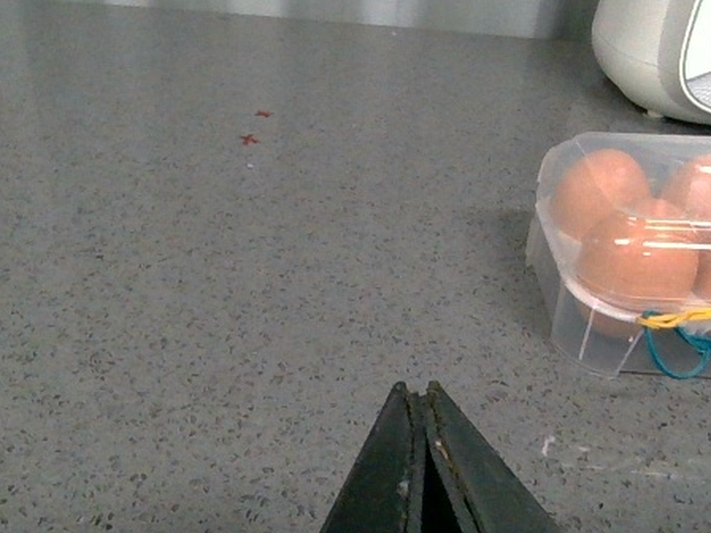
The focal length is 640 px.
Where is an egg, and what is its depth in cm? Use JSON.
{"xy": [607, 180], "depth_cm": 26.4}
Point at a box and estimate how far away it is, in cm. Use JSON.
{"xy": [684, 259], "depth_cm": 22.7}
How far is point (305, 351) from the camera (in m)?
0.251
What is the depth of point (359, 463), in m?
0.079
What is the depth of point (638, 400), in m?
0.240
